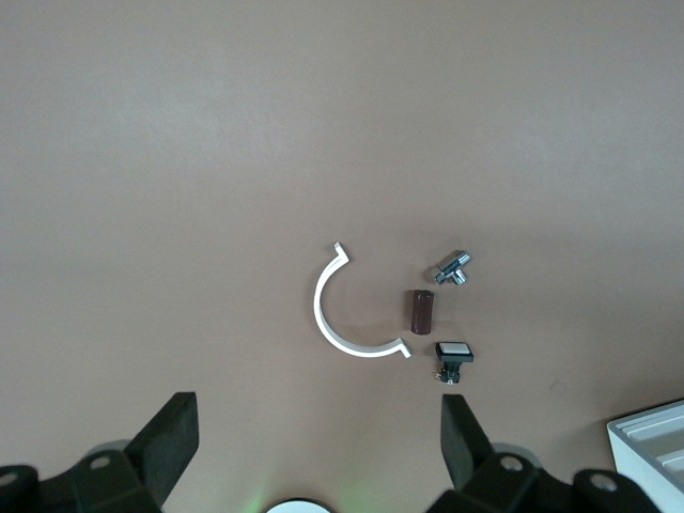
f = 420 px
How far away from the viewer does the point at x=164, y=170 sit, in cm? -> 57.4 centimeters
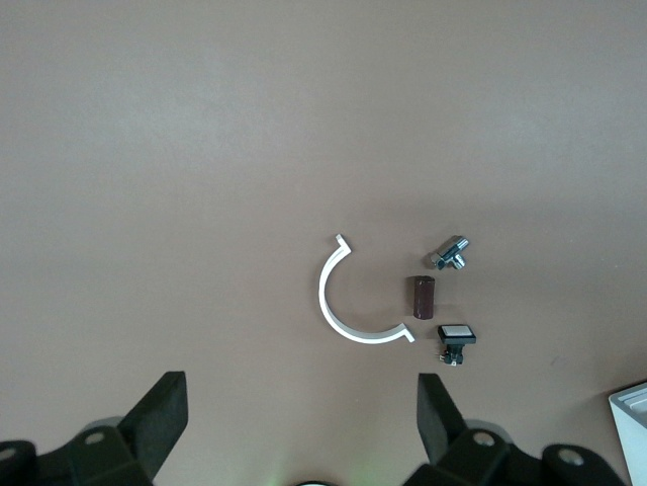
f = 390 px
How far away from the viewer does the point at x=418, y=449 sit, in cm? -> 67.0 centimeters
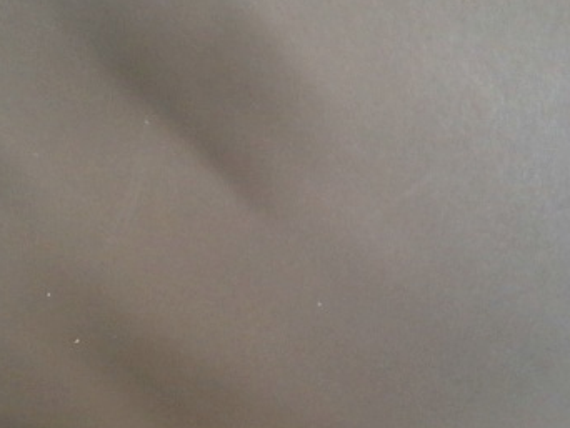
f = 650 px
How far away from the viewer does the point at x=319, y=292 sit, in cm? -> 27.2 centimeters
